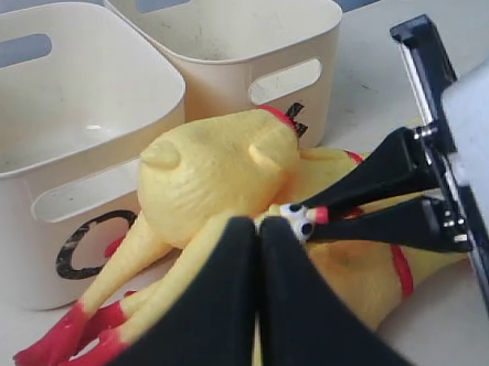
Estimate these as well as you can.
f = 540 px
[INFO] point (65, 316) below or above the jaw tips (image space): below
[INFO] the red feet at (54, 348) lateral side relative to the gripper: left
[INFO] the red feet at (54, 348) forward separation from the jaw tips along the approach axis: 13.3 cm
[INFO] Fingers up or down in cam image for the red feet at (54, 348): down
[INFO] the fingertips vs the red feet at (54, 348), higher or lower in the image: higher
